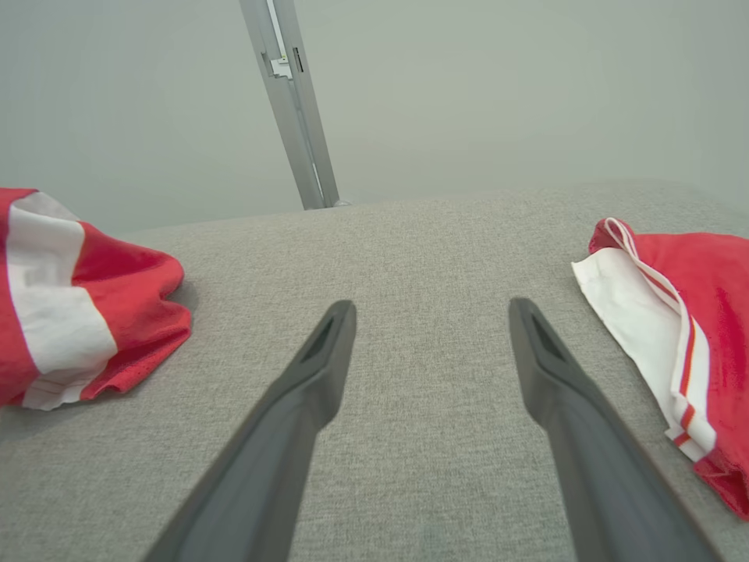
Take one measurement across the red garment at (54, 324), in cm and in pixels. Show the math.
Physical span ≈ 12.1 cm
Edge pixels: (54, 201), (54, 407)
Span in the image = 407 − 201 = 206 px
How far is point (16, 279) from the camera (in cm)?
19.9
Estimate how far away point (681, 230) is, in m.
0.32
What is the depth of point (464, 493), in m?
0.17
